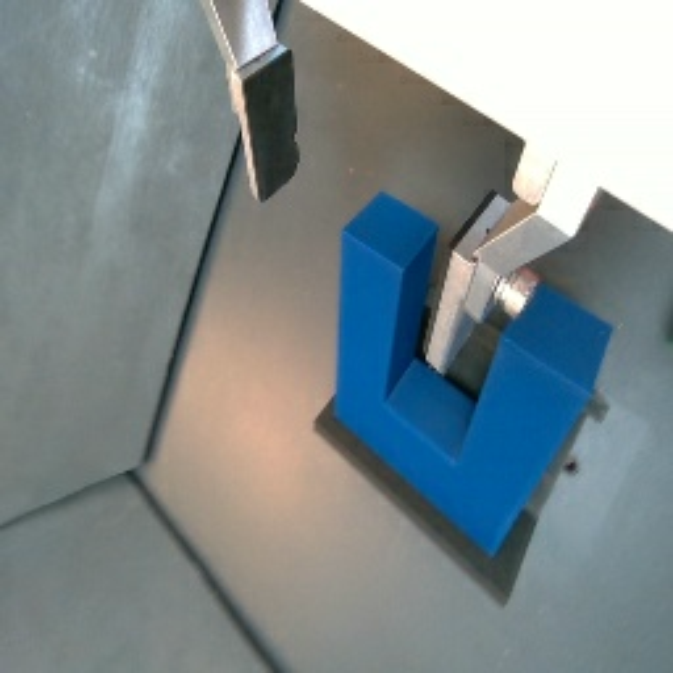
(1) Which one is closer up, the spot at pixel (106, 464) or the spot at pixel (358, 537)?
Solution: That's the spot at pixel (358, 537).
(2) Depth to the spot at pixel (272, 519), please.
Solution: It's about 30.1 centimetres away.
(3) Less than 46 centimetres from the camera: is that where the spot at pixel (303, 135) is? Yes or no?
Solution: Yes
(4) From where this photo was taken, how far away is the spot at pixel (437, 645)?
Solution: The depth is 24.4 centimetres.
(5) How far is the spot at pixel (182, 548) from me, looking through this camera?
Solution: Approximately 33.9 centimetres.
